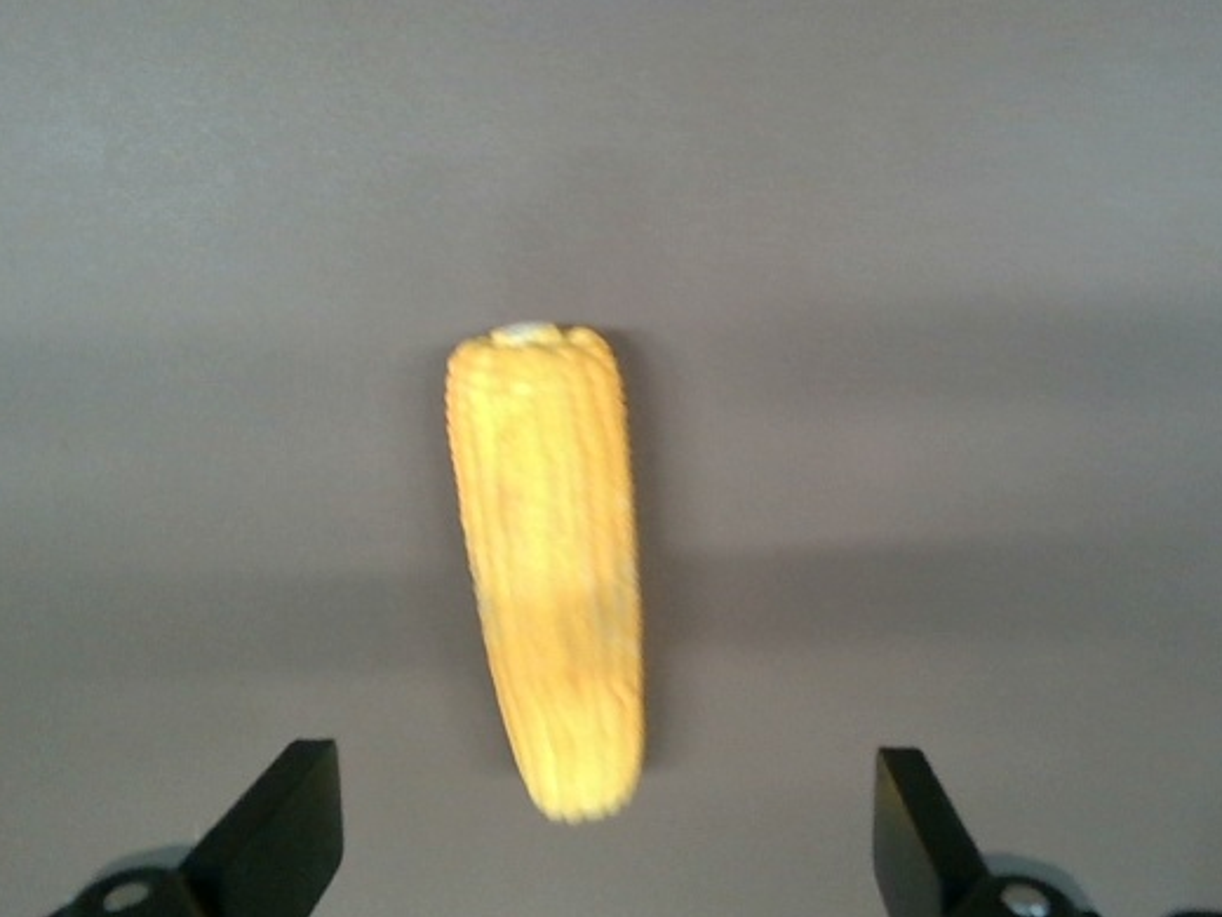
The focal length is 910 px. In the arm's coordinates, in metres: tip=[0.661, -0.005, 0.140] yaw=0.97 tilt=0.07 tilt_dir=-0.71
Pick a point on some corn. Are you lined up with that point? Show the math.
Corn: pixel (536, 415)
Going straight down, the gripper lands at: (639, 562)
Offset right in the image ≈ -0.026 m
Offset up in the image ≈ 0.049 m
Image right, in the arm's axes = (cos(yaw), sin(yaw)) = (cos(0.97), sin(0.97)) = (0.565, 0.825)
Image up, in the arm's axes = (-sin(yaw), cos(yaw)) = (-0.825, 0.565)
Move = offset right × image right + offset up × image up = -0.026 × (0.565, 0.825) + 0.049 × (-0.825, 0.565) = (-0.055, 0.006) m
Goal = tip + move = (0.661, -0.005) + (-0.055, 0.006) = (0.606, 0.001) m
Length of the move = √((-0.055)² + 0.006²) = 0.055 m
Lined up (within 0.02 m)? 0.055 ≥ 0.02, so no
